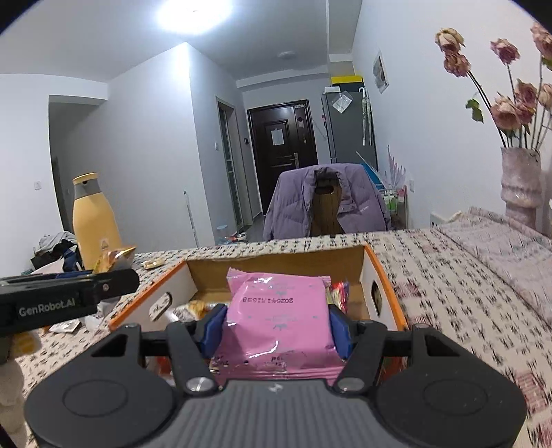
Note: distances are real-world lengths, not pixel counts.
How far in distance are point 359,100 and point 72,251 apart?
11.248 feet

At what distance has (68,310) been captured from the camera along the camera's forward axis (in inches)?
3.63

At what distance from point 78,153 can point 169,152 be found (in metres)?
1.777

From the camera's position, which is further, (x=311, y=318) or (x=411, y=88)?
(x=411, y=88)

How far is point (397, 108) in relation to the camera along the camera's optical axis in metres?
1.608

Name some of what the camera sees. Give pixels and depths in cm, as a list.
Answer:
- pink packet (278, 317): 12.7 cm

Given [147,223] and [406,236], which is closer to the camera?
[406,236]

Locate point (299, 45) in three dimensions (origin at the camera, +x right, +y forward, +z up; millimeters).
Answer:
(321, 2778, 2882)

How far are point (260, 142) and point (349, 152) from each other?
2.222 metres

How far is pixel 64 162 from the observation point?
112.80 inches

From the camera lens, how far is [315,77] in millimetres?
3810

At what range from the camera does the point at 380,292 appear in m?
0.286

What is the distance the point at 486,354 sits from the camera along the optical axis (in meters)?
0.198

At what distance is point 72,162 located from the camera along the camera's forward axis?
2849mm

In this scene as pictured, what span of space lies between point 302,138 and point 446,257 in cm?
440.1

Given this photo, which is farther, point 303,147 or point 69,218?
point 303,147

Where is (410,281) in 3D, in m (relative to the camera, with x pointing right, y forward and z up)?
(0.226, 0.393, -0.054)

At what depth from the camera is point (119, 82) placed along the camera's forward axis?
2386mm
